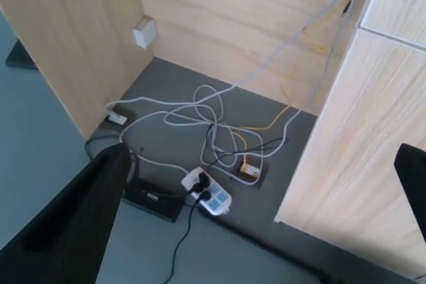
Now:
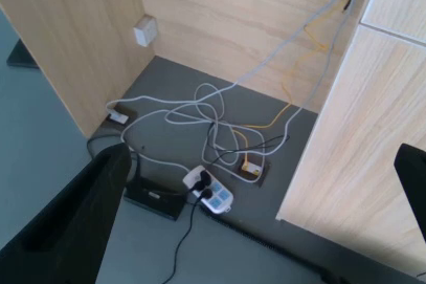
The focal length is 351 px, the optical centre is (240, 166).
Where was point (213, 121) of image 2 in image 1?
[211, 122]
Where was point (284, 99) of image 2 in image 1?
[283, 101]
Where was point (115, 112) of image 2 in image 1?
[114, 113]
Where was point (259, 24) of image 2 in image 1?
[258, 26]
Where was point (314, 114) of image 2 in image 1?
[313, 117]
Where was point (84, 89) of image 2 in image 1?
[83, 90]
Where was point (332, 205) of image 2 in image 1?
[330, 208]
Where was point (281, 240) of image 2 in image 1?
[279, 242]
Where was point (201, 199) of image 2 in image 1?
[199, 201]
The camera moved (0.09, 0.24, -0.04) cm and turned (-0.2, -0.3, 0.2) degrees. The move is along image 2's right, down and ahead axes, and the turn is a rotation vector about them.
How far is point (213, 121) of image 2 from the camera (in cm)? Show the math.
In image 1: (211, 122)
Lens distortion: small
Corrected for the turn = (211, 122) rotated by (0.2, 0.3, -0.2) degrees = (213, 121)
Shift in x = 213 − 213 = 0 px, too small to triangulate
Depth ≈ 116.4 cm
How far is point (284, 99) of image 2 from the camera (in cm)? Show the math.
In image 1: (283, 101)
Lens distortion: small
Corrected for the turn = (283, 101) rotated by (0.2, 0.3, -0.2) degrees = (285, 100)
Shift in x = 285 − 284 = 1 px, too small to triangulate
Depth ≈ 120.5 cm
